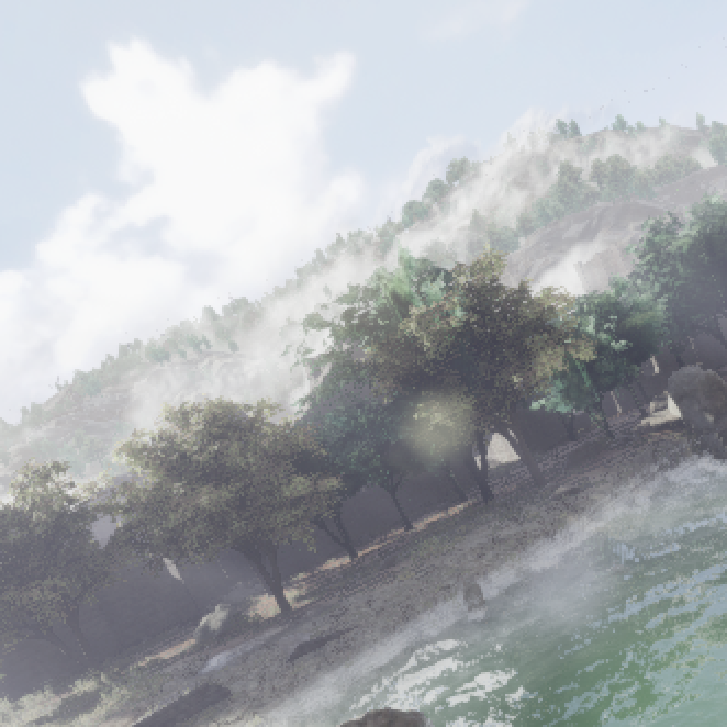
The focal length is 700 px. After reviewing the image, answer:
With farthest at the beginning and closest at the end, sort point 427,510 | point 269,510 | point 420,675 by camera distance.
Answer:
point 427,510 > point 269,510 > point 420,675

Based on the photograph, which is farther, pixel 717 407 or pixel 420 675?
pixel 717 407

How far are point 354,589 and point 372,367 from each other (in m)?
11.4

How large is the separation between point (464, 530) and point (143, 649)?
15.3m

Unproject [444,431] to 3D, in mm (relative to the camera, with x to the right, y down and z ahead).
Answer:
(4238, 3586, 35813)

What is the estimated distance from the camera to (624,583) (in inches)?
746

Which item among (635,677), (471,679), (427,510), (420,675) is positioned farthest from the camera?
(427,510)

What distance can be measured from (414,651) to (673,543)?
900cm

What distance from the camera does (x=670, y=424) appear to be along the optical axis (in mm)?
36894

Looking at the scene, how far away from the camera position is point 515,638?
18172 mm

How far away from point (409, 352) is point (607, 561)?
14948 millimetres

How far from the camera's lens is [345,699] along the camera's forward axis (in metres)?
17.9

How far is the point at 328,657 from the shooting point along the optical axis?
67.8ft

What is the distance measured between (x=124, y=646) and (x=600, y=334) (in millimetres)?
28693

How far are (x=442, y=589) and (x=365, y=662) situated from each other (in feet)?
14.8

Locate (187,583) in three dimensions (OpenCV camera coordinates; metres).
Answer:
(-9.12, 11.81, 37.97)

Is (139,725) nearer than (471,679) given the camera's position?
No

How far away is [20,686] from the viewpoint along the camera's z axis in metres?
33.2

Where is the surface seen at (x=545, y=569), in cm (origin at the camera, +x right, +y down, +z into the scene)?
(605, 688, 2205)

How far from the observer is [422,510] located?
43.3 metres

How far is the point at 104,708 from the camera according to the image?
22.2 metres

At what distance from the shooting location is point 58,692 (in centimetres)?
2965

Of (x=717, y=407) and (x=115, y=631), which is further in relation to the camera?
(x=115, y=631)
